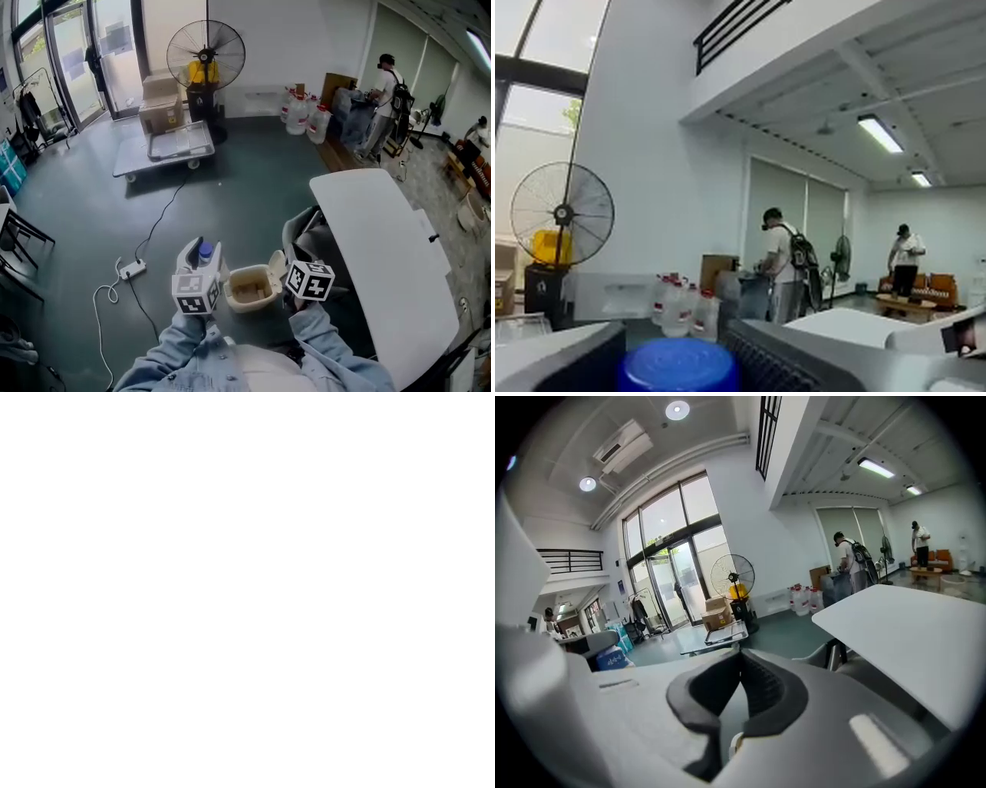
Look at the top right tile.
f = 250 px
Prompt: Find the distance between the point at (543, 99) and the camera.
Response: Approximately 225cm

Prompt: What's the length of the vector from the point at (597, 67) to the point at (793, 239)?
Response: Approximately 303cm

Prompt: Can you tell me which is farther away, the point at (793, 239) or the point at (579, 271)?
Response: The point at (793, 239)

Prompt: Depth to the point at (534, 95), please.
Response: Approximately 218cm

